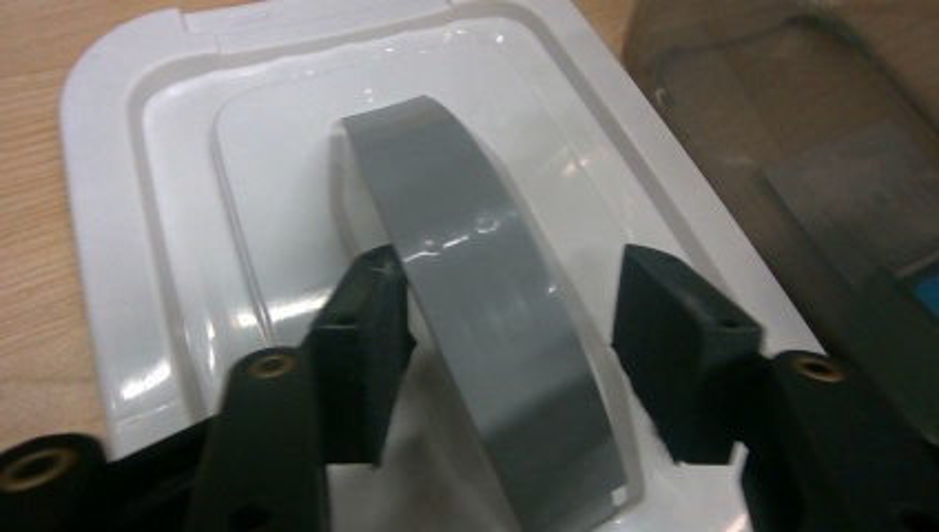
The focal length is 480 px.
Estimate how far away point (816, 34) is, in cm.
20.9
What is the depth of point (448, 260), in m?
0.097
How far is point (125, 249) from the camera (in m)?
0.130
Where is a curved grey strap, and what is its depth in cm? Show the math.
Pixel: (490, 304)
Opposite edges: (434, 338), (551, 285)
Apparent size = √((551 − 434)² + (338 − 285)²) = 128 px
True size ≈ 2.6 cm
Depth = focal length × true size / apparent size = 480 × 2.6 / 128 = 9.8 cm
